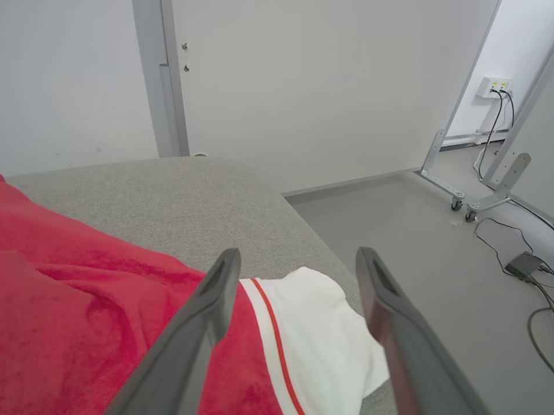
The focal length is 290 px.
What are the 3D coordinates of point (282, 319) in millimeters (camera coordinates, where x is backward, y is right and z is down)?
(-222, 4, 87)

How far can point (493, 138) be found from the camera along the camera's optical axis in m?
2.074

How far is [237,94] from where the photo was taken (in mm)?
663

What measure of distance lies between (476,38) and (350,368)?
4.197ft

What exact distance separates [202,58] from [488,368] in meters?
1.149

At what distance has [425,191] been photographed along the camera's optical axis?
1.521 meters

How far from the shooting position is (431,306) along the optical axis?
3.198ft

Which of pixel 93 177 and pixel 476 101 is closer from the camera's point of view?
pixel 93 177

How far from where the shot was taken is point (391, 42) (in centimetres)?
80.9

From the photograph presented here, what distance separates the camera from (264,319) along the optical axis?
217 mm

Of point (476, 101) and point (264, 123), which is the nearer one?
point (264, 123)

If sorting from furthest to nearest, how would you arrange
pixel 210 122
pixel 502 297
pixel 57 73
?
pixel 502 297, pixel 210 122, pixel 57 73

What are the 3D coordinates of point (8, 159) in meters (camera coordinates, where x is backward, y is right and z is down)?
(-0.468, -0.438, -0.079)

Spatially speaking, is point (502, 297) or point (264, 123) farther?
point (502, 297)

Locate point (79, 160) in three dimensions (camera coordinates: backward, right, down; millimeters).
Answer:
(-525, -357, -85)

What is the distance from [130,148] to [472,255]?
1322 millimetres

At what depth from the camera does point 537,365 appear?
0.818 meters

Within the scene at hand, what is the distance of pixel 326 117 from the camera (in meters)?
0.841

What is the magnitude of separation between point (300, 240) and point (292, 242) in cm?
1.1

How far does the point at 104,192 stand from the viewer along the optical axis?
1.204ft

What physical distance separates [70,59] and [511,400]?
50.76 inches

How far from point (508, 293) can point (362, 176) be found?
2.353 feet

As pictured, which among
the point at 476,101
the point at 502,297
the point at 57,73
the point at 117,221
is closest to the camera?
the point at 117,221
